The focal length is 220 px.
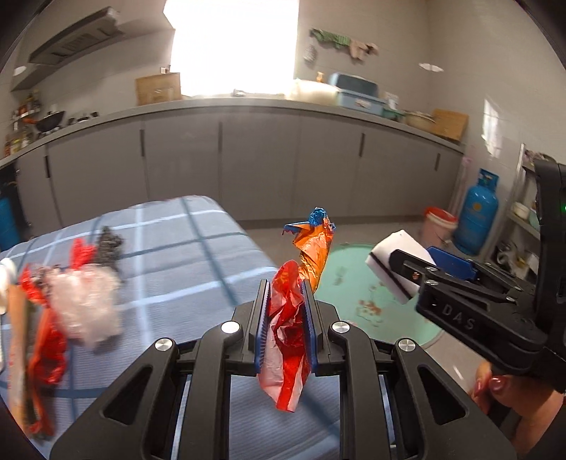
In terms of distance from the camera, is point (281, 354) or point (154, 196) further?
point (154, 196)

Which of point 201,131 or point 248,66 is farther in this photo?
point 248,66

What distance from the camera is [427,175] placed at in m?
1.44

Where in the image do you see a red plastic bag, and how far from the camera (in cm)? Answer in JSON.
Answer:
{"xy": [288, 340], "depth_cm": 9.9}

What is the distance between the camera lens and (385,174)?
1353 millimetres

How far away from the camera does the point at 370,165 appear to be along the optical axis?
1290 millimetres

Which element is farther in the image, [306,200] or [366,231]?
[366,231]

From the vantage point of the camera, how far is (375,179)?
1356 millimetres

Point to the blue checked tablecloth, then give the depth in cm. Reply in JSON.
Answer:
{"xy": [184, 255], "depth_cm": 28.8}

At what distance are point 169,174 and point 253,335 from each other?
1185mm

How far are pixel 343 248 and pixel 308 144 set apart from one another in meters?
0.94

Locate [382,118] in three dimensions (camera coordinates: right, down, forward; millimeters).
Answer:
(622, -716, 1133)

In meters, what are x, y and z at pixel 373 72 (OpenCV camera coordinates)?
(0.805, -1.443, 1.446)

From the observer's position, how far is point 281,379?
87 millimetres

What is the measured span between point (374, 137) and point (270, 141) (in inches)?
26.05

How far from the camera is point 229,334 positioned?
7.1 cm

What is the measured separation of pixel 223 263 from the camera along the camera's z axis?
0.930ft

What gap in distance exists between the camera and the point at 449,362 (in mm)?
559

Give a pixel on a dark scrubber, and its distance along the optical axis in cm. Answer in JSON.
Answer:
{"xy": [110, 244], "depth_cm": 23.6}

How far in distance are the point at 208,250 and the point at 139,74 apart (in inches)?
68.30
